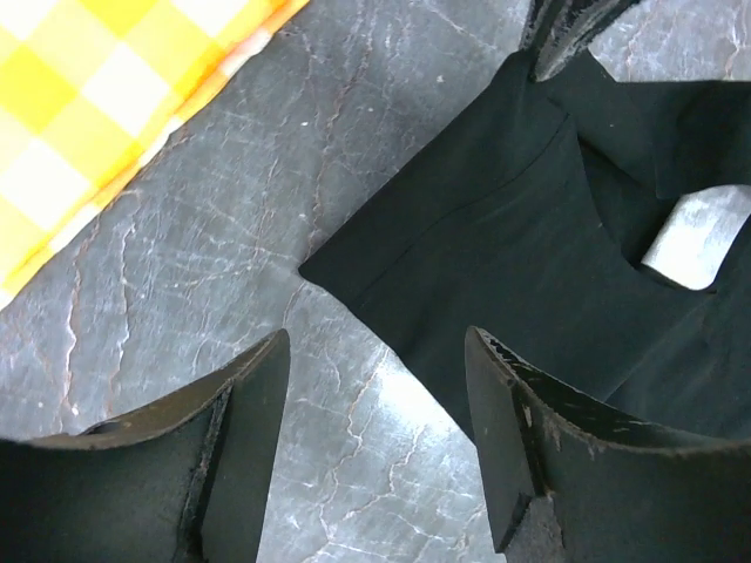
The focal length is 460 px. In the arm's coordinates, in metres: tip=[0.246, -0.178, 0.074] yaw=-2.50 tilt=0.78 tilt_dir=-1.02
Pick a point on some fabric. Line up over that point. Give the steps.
Fabric: at (102, 76)
Spot straight below the gripper: (366, 310)
Offset right in the picture ~ -0.103 m
Offset up in the picture ~ 0.097 m
Picture right, in the arm's axes = (cos(yaw), sin(yaw)) = (cos(-2.50), sin(-2.50)) = (-0.801, -0.598)
Picture up, in the arm's axes = (-sin(yaw), cos(yaw)) = (0.598, -0.801)
Move = offset right * picture right + offset up * picture up = -0.103 * (-0.801, -0.598) + 0.097 * (0.598, -0.801) = (0.141, -0.016) m
New position = tip + move = (0.246, -0.178) + (0.141, -0.016) = (0.387, -0.194) m
Distance to move = sqrt(0.141**2 + (-0.016)**2) = 0.142 m
Lined up before the move (within 0.02 m)? 0.142 >= 0.02, so no
